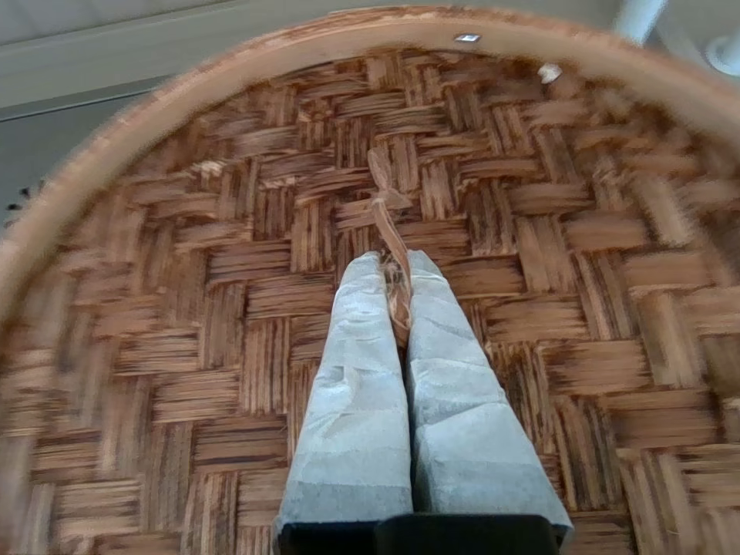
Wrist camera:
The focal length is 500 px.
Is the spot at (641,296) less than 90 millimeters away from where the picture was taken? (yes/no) no
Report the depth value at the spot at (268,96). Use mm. 181
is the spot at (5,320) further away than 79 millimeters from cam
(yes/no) yes
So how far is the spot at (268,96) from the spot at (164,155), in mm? 43
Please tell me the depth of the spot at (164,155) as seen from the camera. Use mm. 174
